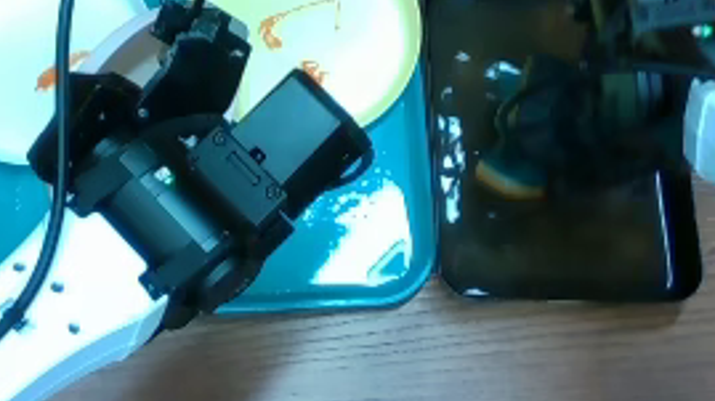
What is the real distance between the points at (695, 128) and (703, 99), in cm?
1.8
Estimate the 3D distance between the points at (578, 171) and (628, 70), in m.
0.160
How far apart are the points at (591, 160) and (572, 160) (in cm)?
1.6
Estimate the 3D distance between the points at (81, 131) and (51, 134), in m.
0.016
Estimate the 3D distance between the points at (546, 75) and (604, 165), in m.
0.069
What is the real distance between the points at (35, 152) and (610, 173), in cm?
37.6
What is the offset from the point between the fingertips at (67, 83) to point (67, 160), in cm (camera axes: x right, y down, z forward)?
1.1, 4.2, -9.6
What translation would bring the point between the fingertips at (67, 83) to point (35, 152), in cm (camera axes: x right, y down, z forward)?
-0.6, 3.8, -9.9
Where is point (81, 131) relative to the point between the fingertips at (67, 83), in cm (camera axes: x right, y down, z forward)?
1.9, 2.6, -10.1
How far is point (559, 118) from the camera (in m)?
0.780
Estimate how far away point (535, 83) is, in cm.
78.9
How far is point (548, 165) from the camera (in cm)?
78.4
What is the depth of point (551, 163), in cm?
78.3
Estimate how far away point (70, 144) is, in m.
0.657
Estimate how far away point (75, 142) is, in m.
0.658
